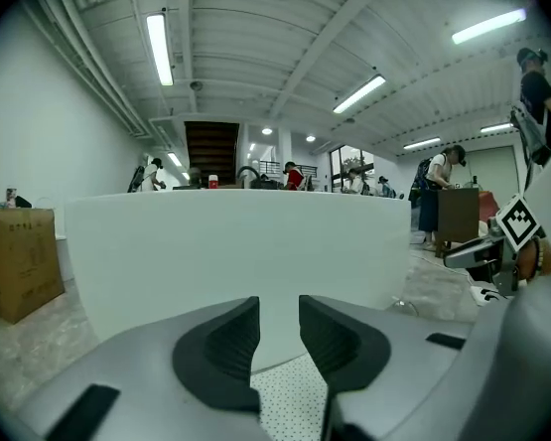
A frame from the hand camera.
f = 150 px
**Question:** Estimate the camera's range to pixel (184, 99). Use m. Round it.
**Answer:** 2.22

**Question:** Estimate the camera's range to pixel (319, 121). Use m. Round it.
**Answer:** 3.37

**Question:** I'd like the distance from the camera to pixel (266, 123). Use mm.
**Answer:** 3109

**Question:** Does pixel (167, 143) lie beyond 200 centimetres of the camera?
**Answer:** yes

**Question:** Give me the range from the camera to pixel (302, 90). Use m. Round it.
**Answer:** 2.35

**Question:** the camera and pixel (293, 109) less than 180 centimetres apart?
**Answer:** no

